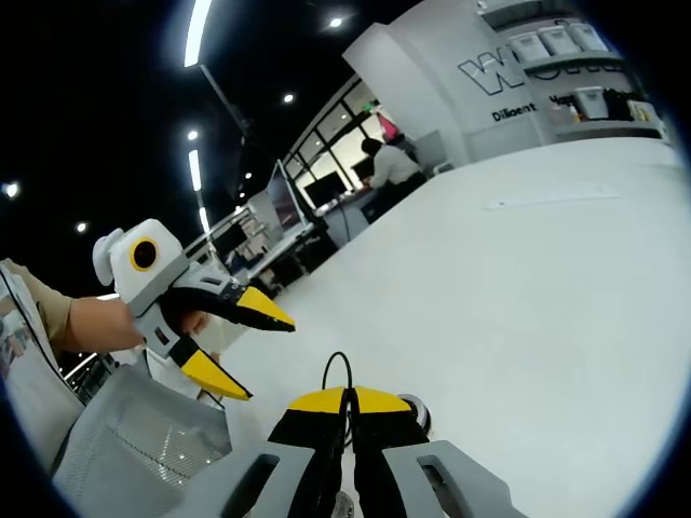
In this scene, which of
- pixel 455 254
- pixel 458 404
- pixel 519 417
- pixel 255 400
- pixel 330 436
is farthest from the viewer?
pixel 455 254

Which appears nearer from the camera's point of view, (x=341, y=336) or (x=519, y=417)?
(x=519, y=417)

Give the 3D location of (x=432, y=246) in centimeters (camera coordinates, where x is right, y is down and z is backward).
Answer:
(14.9, -4.9, -38.5)

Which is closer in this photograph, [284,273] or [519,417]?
[519,417]

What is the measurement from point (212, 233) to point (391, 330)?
195.36 inches

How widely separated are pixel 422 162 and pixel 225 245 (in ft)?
9.430

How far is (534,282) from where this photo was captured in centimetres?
17.8

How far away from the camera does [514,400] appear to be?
0.108m

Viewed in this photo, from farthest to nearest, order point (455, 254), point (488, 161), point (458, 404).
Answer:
point (488, 161)
point (455, 254)
point (458, 404)

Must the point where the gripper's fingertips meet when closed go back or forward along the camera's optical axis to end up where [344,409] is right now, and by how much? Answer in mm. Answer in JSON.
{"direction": "back", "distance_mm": 47}

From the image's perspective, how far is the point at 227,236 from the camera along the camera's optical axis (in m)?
3.075

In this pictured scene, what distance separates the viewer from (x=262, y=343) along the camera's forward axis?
421 millimetres

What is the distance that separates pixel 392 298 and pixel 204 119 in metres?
2.846

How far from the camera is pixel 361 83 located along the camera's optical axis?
2444mm

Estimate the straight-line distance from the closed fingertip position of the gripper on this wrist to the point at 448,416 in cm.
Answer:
8.0

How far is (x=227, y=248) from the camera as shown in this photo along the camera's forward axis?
10.034 feet

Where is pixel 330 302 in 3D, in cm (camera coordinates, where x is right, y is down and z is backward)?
(-3.2, 5.1, -41.3)

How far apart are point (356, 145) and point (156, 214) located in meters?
3.472

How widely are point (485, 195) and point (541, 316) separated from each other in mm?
405

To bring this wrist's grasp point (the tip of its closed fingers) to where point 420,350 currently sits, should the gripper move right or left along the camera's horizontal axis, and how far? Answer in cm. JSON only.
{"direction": "right", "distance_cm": 6.6}

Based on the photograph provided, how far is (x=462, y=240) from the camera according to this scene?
33.9 centimetres

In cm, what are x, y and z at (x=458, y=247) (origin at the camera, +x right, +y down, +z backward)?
(17.3, -4.2, -33.0)

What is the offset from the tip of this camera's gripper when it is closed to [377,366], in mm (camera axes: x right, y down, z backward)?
(26, 32, -94)

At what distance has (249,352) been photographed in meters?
0.417

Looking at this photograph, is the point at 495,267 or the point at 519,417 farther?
the point at 495,267

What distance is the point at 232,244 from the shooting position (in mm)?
3104

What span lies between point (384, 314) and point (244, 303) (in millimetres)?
189
